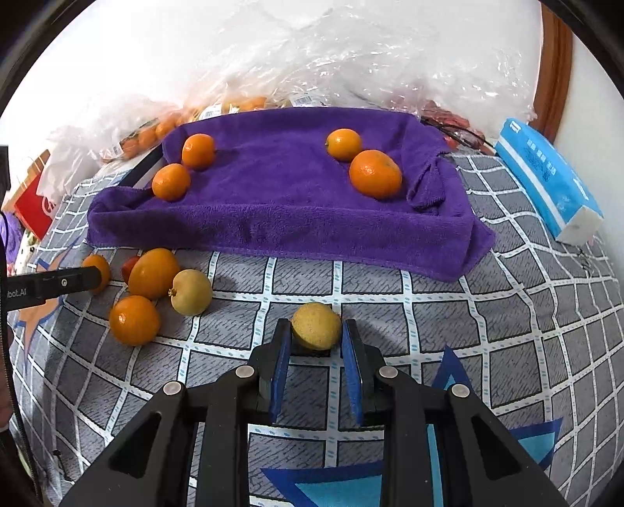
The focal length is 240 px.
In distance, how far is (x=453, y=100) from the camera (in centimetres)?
27.3

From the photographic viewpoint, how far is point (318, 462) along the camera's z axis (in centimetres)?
8.3

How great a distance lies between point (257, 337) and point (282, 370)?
42 millimetres

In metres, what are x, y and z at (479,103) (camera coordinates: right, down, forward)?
(0.261, -0.260, 0.252)

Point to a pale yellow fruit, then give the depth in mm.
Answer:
(191, 291), 124 mm

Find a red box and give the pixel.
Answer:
(33,211)

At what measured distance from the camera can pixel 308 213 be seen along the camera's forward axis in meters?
0.13

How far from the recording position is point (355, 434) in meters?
0.09

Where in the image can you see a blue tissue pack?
[546, 179]

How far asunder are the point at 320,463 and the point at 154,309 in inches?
4.99

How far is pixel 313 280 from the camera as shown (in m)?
0.14

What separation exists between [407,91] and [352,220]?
24.0 cm

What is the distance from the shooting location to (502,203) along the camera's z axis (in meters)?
0.18

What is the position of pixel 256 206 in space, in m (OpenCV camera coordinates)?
(-0.034, -0.034, 0.134)

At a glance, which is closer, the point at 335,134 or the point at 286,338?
the point at 286,338

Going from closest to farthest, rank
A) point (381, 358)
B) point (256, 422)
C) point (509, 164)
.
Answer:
point (256, 422)
point (381, 358)
point (509, 164)

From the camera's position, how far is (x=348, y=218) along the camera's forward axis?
129 mm

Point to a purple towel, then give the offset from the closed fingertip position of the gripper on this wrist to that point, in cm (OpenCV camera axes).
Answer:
(293,211), offset (-1.4, -6.7, 0.3)

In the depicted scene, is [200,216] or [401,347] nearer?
[401,347]

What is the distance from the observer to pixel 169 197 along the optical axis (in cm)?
19.3

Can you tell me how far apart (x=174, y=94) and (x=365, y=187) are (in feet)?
1.60
